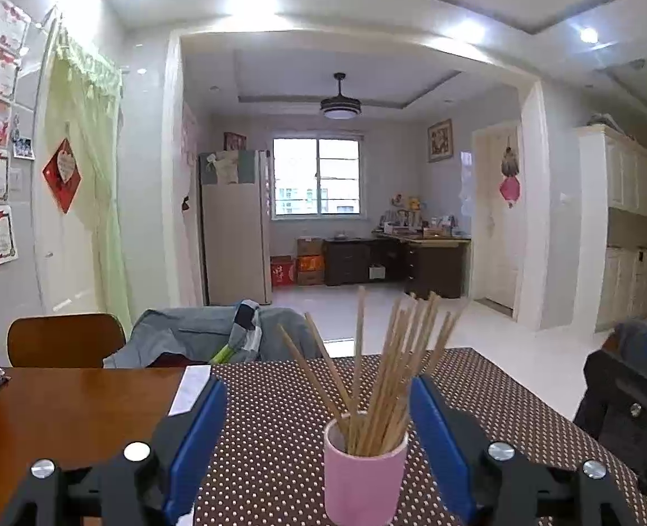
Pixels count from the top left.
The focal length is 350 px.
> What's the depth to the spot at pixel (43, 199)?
around 3.6 ft
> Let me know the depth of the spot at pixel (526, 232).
around 7.8 ft
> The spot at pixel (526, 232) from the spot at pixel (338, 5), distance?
around 6.9 ft
